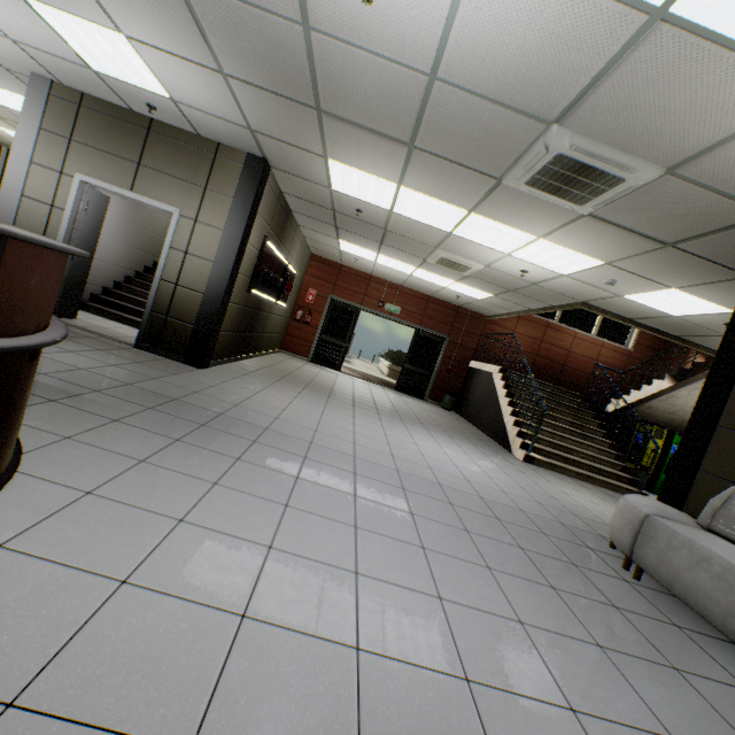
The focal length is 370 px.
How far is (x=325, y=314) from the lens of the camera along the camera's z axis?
39.0ft

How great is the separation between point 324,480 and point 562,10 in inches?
135

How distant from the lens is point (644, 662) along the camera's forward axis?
84.5 inches

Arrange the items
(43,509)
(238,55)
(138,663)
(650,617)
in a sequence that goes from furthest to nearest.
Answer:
1. (238,55)
2. (650,617)
3. (43,509)
4. (138,663)

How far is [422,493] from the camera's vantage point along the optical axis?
363cm

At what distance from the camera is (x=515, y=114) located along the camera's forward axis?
2.87 m

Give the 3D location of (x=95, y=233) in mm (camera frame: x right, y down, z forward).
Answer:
(-4356, -2146, 5895)

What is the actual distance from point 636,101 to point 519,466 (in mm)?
5582

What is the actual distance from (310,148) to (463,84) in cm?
243

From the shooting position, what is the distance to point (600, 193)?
11.2ft

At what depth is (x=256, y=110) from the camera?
13.6 ft

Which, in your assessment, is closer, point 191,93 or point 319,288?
point 191,93

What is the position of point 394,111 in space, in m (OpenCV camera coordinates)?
(0.25, -2.33, 3.35)

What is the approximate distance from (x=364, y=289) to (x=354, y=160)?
7.27 meters

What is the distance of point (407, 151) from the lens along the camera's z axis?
3.92 m

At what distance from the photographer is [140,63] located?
4.00 m

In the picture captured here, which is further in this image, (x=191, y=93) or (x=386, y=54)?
(x=191, y=93)

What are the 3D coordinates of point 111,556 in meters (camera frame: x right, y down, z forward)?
(-1.11, 0.82, 1.60)

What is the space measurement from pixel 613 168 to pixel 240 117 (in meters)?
4.07

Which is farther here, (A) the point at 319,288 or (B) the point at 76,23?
(A) the point at 319,288

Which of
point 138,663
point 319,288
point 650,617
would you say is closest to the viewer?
point 138,663

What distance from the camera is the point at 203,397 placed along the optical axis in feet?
14.0

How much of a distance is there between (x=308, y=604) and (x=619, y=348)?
1381 centimetres
